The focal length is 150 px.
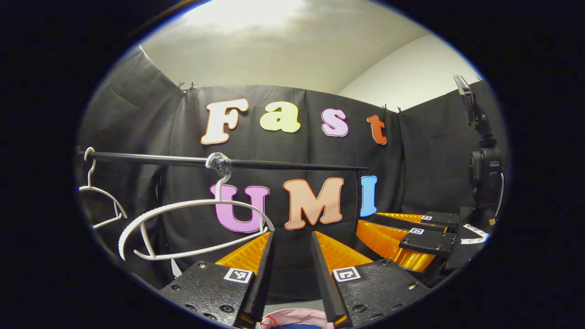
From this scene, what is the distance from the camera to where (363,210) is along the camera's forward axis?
633 millimetres

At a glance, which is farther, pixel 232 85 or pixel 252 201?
pixel 232 85

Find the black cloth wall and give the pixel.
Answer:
(429,150)

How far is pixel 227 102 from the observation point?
0.77m

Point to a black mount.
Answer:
[484,171]

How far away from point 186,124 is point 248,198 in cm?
66.2

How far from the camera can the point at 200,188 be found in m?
0.62

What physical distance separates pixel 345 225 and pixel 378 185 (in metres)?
0.32

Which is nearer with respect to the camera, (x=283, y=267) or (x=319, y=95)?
(x=283, y=267)

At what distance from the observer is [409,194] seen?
0.70 meters

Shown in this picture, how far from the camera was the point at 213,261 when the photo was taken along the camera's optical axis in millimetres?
515

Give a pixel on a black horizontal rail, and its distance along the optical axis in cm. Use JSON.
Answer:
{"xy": [283, 165], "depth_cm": 26.3}

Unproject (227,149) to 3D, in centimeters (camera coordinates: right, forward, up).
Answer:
(-33.4, 69.1, 9.8)

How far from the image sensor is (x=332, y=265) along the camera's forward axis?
8.5cm

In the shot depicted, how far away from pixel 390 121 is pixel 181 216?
1514 millimetres

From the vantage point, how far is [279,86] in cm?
84.5

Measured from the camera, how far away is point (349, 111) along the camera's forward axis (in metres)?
0.83

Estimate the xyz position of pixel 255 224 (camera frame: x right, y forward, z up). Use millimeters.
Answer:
(-167, 601, -299)

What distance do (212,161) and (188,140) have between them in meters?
0.71
